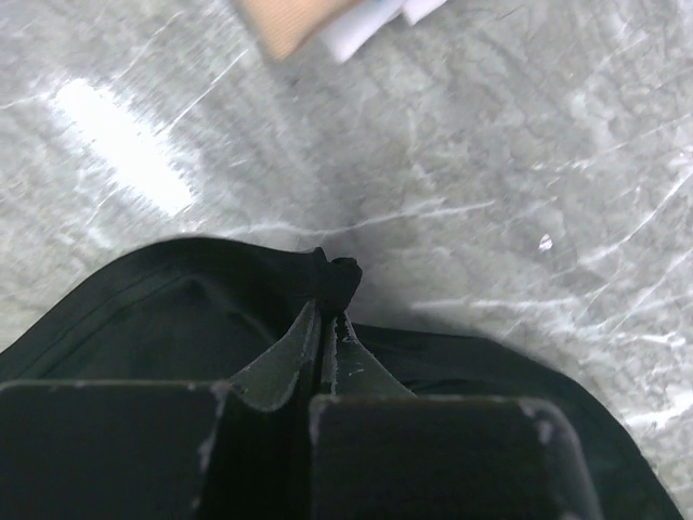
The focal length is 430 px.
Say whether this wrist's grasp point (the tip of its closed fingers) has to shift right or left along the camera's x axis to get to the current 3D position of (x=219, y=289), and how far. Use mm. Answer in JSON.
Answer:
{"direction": "left", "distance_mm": 47}

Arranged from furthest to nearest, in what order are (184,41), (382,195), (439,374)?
(439,374) > (382,195) > (184,41)

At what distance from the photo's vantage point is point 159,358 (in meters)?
0.183

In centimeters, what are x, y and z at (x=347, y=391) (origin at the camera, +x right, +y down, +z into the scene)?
(0.0, 2.3, 7.6)

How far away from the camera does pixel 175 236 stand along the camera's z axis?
16.9 centimetres

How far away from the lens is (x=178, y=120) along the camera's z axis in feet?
0.502

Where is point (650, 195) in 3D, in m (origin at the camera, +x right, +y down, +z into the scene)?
(0.137, -0.030, 0.188)

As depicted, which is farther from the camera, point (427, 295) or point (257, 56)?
point (427, 295)

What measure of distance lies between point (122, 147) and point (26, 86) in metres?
0.035

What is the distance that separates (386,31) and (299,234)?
0.269 feet

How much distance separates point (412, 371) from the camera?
0.666 feet

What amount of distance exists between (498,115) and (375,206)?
0.060 m

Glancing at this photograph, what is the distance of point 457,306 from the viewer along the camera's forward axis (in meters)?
0.196

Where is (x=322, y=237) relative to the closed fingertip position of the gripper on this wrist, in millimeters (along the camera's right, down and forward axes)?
(-4, -28, 27)

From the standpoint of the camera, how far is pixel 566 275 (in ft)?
0.649

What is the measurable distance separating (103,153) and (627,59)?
0.204 metres

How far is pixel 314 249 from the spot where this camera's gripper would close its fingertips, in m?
0.037

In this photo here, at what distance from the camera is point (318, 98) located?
0.512 ft

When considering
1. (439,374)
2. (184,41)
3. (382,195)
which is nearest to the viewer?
(184,41)

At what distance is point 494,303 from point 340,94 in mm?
116

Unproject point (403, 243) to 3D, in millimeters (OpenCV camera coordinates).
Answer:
(25, -8, 182)

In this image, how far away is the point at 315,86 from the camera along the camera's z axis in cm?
15.4

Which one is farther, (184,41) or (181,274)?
(181,274)

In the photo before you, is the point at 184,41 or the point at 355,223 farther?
the point at 355,223

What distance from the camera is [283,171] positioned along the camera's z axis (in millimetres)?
164

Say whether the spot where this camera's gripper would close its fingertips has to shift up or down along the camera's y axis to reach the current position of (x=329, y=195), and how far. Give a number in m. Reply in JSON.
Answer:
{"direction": "up", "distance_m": 0.045}

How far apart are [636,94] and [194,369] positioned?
0.717ft
